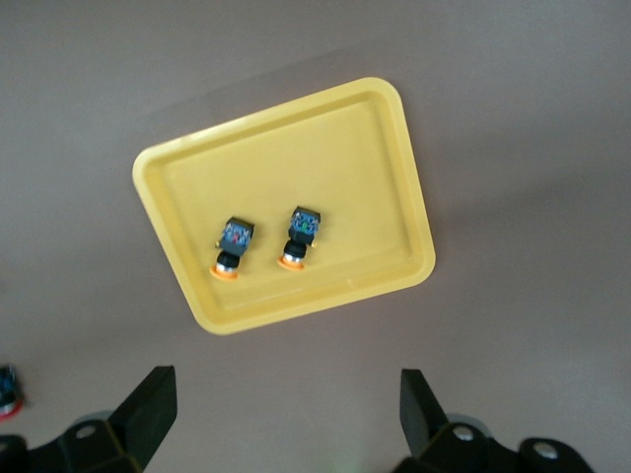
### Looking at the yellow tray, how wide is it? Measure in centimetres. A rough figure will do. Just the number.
33

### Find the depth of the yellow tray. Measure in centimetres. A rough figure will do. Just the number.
48

